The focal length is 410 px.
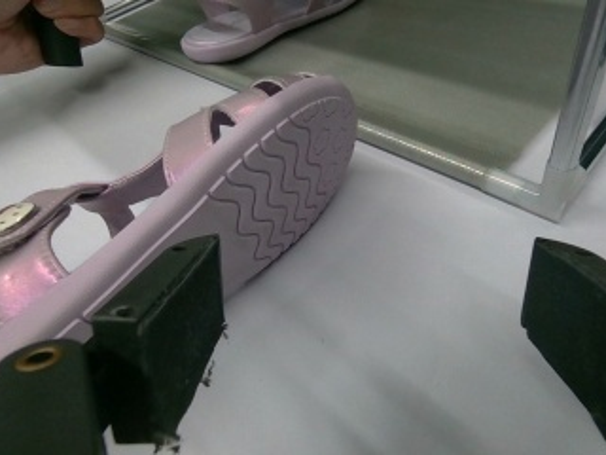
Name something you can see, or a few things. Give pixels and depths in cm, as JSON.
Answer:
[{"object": "matching pink sandal", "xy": [254, 181], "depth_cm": 13.9}]

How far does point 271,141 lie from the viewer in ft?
0.44

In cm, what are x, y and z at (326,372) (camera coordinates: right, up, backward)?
(0.9, -5.1, -14.5)

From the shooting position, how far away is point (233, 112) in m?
0.14

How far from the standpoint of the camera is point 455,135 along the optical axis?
210 mm

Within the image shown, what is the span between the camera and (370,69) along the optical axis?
0.27 meters

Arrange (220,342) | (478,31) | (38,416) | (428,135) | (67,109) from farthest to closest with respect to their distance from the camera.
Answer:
(67,109), (478,31), (428,135), (220,342), (38,416)

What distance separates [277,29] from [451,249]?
0.23m

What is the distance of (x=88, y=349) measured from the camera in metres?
0.07

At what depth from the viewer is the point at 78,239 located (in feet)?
0.73

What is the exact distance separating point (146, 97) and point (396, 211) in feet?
0.74

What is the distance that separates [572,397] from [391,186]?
0.372 ft

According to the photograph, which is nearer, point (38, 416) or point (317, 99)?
point (38, 416)

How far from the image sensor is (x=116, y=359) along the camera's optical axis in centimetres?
6.6

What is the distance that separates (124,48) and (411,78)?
0.922ft

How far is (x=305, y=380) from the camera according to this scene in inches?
5.71

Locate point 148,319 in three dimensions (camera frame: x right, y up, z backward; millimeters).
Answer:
(-24, -14, -66)

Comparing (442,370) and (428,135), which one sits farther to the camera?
(428,135)
